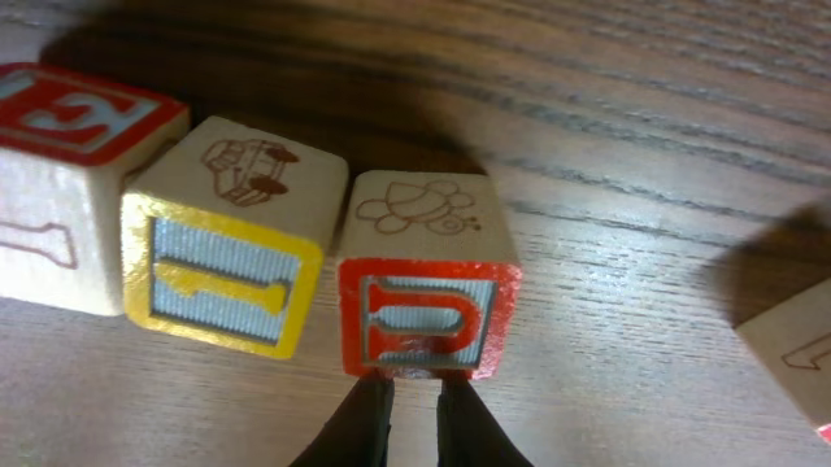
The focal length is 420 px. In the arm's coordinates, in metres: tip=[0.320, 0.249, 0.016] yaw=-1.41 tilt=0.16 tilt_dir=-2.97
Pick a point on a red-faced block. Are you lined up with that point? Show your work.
Red-faced block: at (429, 318)
Where the gripper would land: (411, 309)
Offset right in the image ~ 0.003 m
Offset up in the image ~ 0.027 m (measured parallel to the ground, though from here the point appears below the landing spot)
Image right, in the arm's axes = (cos(yaw), sin(yaw)) = (cos(-1.41), sin(-1.41)) = (0.160, -0.987)
Image up, in the arm's axes = (-sin(yaw), cos(yaw)) = (0.987, 0.160)
Move = offset right * image right + offset up * image up = 0.003 * (0.160, -0.987) + 0.027 * (0.987, 0.160) = (0.027, 0.001) m
Target = tip + move = (0.320, 0.249) + (0.027, 0.001) = (0.347, 0.250) m
Distance to move = sqrt(0.027**2 + 0.001**2) = 0.027 m
Lined up (within 0.02 m)? 0.027 >= 0.02, so no
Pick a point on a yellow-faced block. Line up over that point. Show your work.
Yellow-faced block: at (235, 247)
Where the gripper would land: (411, 309)
Offset right in the image ~ -0.027 m
Offset up in the image ~ 0.043 m
Image right, in the arm's axes = (cos(yaw), sin(yaw)) = (cos(-1.41), sin(-1.41)) = (0.160, -0.987)
Image up, in the arm's axes = (-sin(yaw), cos(yaw)) = (0.987, 0.160)
Move = offset right * image right + offset up * image up = -0.027 * (0.160, -0.987) + 0.043 * (0.987, 0.160) = (0.038, 0.034) m
Target = tip + move = (0.320, 0.249) + (0.038, 0.034) = (0.358, 0.283) m
Distance to move = sqrt(0.038**2 + 0.034**2) = 0.051 m
Lined up already (within 0.02 m)? 0.051 >= 0.02, so no
